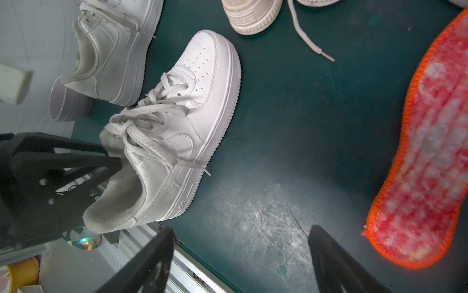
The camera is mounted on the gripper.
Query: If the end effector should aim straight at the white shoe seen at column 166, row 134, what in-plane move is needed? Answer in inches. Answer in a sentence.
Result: Shift 3.5 inches left and 0.2 inches up.
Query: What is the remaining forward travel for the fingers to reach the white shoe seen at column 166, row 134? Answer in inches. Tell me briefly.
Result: Something like 5.1 inches.
